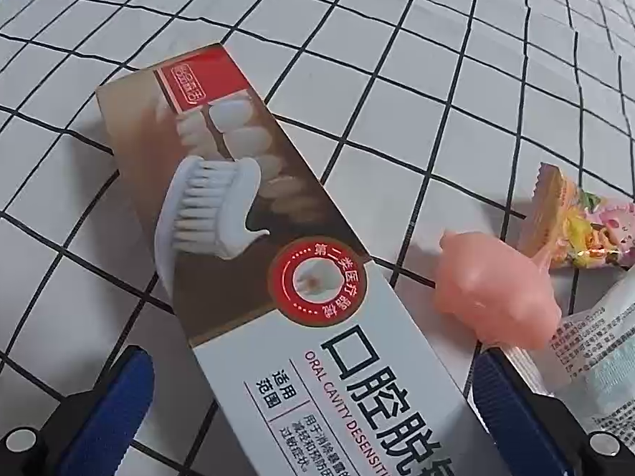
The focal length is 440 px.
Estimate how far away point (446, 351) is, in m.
0.148
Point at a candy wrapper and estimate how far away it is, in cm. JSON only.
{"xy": [593, 230], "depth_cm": 16.0}
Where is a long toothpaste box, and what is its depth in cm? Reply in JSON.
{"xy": [314, 327], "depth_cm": 10.5}
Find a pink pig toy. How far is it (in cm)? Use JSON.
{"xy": [497, 291], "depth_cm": 12.9}
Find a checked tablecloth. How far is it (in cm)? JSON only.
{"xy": [385, 5], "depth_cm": 23.8}
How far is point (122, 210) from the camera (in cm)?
15.9
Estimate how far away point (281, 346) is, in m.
0.103
